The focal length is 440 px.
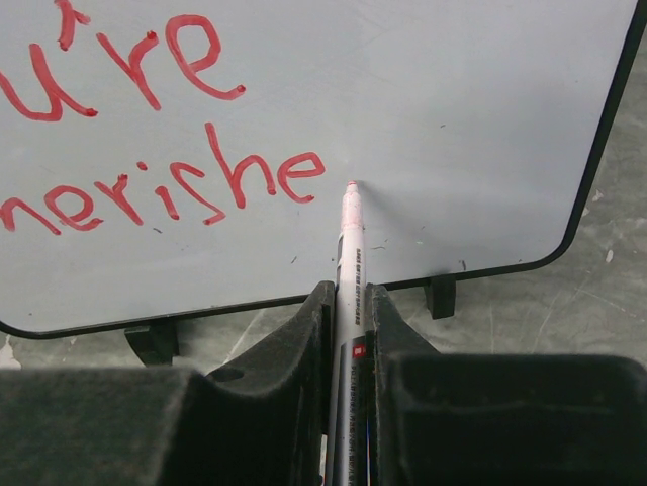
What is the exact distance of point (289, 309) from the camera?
26.3 centimetres

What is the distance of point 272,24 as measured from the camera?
14.5 cm

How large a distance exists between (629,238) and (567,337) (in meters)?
0.077

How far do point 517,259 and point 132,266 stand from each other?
193mm

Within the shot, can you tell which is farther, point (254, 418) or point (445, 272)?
point (445, 272)

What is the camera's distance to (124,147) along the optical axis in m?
0.175

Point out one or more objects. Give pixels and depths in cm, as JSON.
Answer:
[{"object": "white marker", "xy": [348, 254], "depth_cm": 15.0}]

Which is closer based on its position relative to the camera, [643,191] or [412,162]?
[412,162]

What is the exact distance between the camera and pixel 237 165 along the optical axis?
0.596ft

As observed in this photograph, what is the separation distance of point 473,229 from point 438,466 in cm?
19.3

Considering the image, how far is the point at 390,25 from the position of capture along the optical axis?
0.146 m

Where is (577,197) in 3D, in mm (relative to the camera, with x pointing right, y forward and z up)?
(123, 199, 22)

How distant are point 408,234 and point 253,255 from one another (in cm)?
7.6

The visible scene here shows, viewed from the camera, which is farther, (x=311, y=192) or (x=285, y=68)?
(x=311, y=192)

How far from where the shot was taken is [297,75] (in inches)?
6.18

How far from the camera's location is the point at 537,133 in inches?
6.89

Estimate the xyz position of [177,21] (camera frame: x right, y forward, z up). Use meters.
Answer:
(-0.046, 0.145, 0.071)

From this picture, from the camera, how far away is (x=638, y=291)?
10.00 inches
